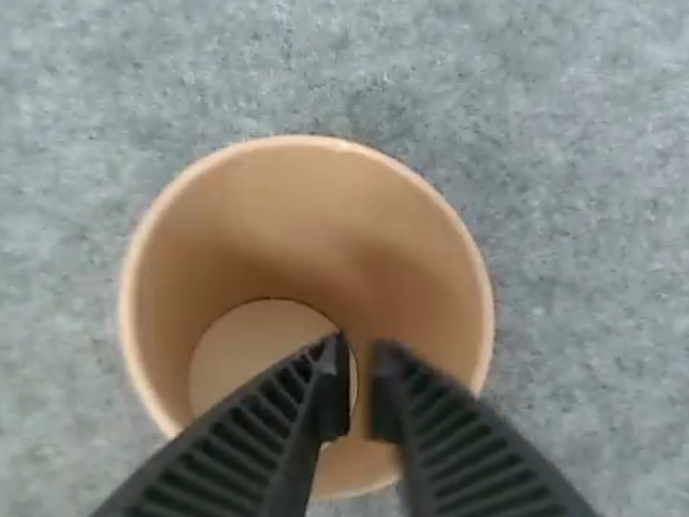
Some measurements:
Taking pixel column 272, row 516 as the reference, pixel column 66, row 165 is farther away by 5.2in.
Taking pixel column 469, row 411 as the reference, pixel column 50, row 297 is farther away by 4.3in.
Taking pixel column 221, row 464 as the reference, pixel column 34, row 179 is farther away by 4.9in.
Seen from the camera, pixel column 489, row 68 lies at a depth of 9.8in.
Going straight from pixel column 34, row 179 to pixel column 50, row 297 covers 1.5in.
